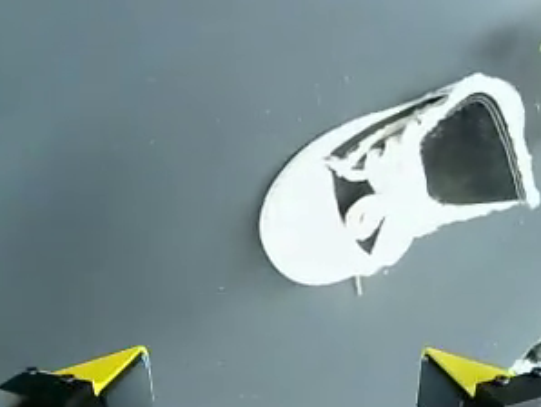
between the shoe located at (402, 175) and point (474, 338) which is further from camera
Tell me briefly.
Point (474, 338), it's more distant.
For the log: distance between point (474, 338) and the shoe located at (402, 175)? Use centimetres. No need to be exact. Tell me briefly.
About 23 cm, straight-line.
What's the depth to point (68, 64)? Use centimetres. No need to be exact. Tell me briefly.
The depth is 25 cm.
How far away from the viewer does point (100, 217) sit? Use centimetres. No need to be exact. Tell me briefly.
Roughly 26 cm.
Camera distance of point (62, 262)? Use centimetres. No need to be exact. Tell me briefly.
25 cm, roughly.
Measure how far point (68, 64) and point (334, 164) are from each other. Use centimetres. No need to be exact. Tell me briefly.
That's roughly 22 cm.
